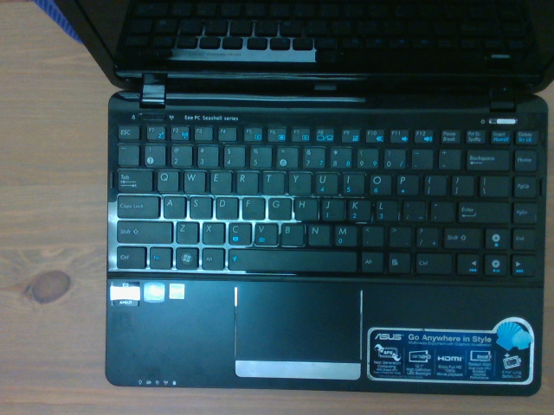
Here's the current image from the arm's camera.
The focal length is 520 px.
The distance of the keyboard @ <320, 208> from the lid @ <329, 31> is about 0.117 metres.
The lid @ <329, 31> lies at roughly 0.346 metres from the camera.
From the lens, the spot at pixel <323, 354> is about 0.333 metres away.
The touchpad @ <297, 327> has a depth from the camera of 0.335 metres.
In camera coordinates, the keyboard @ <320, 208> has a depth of 0.337 metres.
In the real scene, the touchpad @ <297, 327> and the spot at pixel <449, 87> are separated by 0.184 metres, point to point.
